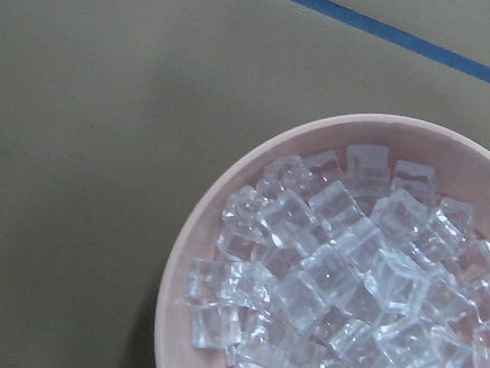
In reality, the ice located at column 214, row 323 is 27 millimetres wide.
